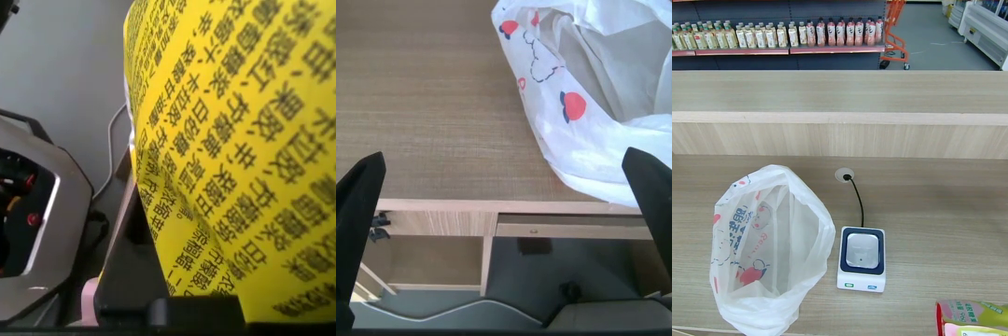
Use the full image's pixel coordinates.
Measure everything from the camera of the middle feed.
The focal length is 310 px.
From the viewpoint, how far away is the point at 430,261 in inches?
32.39

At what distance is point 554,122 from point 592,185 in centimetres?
7.0

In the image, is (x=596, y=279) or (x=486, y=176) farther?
(x=596, y=279)

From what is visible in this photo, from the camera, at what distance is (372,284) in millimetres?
767

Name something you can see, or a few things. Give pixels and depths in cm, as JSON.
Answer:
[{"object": "bag", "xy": [614, 84], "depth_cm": 41.2}]

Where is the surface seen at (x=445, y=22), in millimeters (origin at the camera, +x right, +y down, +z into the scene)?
(-96, -239, 493)

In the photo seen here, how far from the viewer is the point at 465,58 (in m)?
0.442

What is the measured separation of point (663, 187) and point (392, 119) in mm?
329

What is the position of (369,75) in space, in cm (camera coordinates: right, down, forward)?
(-18.6, -12.7, 40.4)

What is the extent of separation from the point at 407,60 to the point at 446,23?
108 mm

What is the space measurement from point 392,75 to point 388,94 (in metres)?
0.037

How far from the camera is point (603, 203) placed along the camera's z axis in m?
0.340

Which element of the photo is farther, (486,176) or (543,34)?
(543,34)

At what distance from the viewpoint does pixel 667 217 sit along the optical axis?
10.2 cm

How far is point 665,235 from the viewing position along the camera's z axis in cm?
10.3

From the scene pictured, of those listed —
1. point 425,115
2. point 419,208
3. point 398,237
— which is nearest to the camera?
point 419,208

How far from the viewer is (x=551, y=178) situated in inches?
13.53

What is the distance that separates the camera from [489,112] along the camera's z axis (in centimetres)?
38.8
